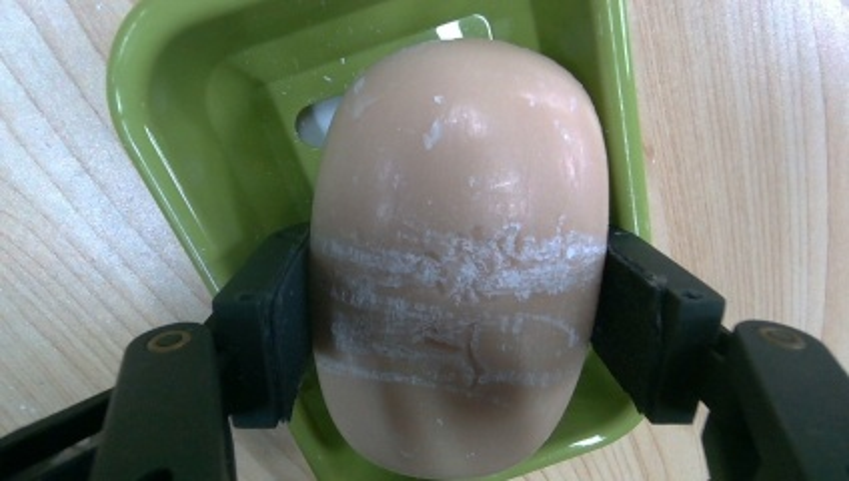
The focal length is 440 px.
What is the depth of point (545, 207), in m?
0.072
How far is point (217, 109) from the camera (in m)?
0.094
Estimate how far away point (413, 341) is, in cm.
7.7
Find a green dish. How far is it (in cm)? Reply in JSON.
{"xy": [173, 131], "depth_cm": 7.6}
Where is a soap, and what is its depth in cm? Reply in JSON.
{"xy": [457, 263], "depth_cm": 7.1}
